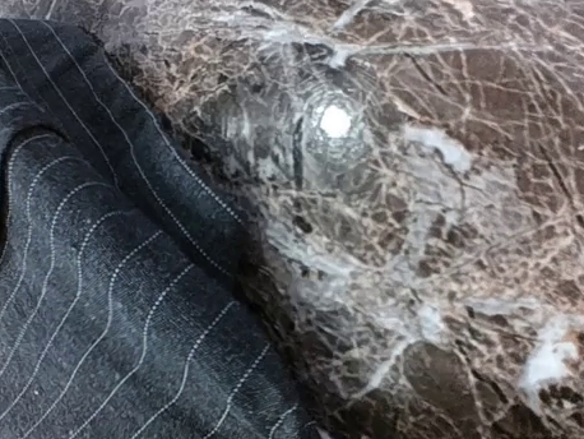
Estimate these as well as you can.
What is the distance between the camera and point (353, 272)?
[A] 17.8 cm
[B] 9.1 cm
[B] 9.1 cm
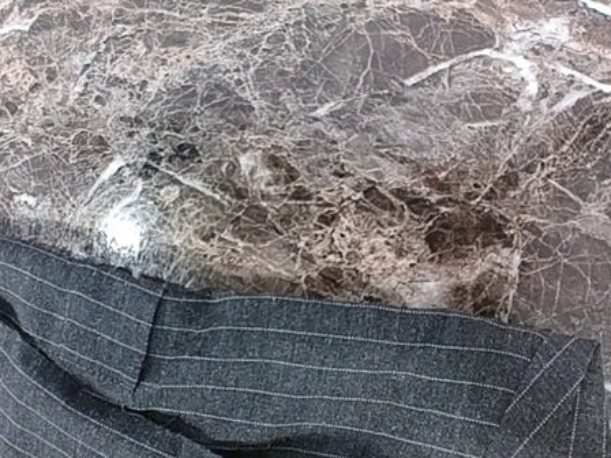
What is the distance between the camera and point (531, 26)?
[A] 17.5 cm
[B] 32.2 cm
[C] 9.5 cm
[A] 17.5 cm
